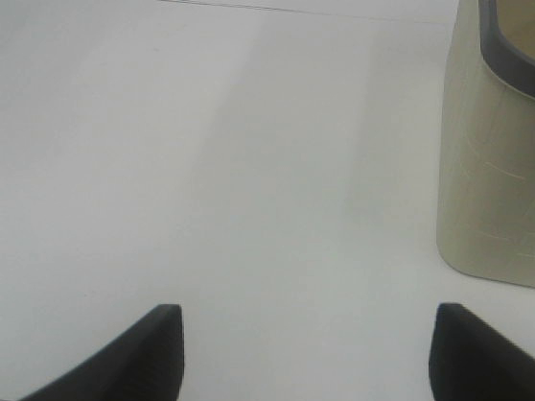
Which way should I jog the tool to line it up with the beige bin at pixel (527, 181), left or right?
(A) left (B) right
(B)
Along the approach axis only, how far from the fingertips to the beige bin at pixel (527, 181)?
(A) 190 mm (B) 89 mm
(A)
